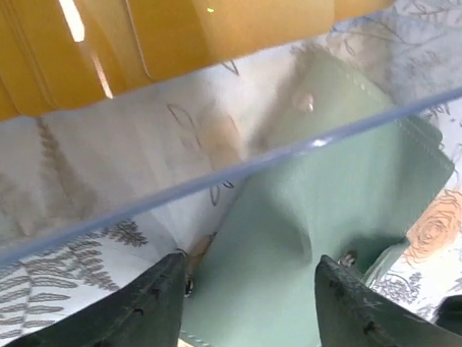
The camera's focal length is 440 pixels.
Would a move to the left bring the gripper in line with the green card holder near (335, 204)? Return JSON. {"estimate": false}
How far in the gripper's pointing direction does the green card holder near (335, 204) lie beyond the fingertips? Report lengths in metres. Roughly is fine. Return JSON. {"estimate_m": 0.02}
